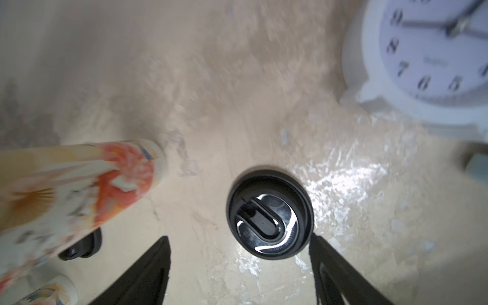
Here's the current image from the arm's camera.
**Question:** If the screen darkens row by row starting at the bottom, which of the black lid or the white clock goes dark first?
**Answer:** the black lid

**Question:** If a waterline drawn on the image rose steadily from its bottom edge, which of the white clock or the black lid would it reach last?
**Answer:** the white clock

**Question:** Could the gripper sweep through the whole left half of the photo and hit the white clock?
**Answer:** no

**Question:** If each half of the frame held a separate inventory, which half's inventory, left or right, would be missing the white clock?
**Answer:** left

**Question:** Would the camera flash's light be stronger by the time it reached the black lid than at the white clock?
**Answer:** no

